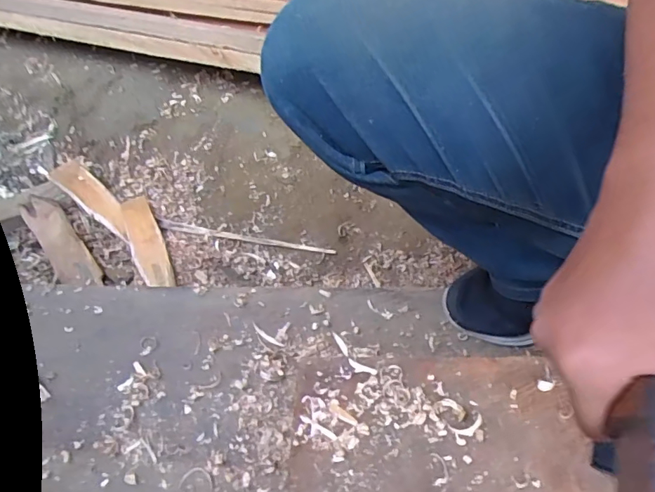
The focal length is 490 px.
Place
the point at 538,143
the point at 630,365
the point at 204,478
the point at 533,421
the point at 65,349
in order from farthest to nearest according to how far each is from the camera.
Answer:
the point at 65,349
the point at 204,478
the point at 533,421
the point at 538,143
the point at 630,365

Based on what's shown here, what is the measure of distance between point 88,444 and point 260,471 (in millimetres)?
192

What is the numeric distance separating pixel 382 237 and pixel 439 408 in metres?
0.494

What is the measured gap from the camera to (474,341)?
602 mm

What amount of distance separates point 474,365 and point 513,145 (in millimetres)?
192

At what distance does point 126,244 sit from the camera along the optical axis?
92.2 centimetres

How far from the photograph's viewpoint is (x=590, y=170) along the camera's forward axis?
33.4cm

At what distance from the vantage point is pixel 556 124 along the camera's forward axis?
32.7 centimetres

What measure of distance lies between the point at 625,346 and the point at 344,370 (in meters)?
0.254

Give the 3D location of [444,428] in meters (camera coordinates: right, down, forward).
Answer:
(0.091, 0.141, 0.380)

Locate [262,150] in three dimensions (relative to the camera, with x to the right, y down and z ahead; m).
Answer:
(-0.126, -0.186, 0.955)

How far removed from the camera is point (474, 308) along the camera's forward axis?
585 millimetres

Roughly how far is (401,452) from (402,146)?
226 mm

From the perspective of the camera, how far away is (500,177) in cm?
34.4

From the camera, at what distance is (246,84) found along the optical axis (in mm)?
1016

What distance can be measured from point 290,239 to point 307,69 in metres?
0.570

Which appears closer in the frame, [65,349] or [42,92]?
[65,349]

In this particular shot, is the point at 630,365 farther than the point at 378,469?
No

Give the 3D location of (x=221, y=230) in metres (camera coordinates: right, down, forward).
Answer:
(-0.202, -0.029, 0.935)

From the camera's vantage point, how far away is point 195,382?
22.62 inches

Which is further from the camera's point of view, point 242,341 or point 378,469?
point 242,341

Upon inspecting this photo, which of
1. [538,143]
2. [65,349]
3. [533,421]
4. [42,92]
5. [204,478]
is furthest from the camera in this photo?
[42,92]

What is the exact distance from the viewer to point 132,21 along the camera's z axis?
0.954 m
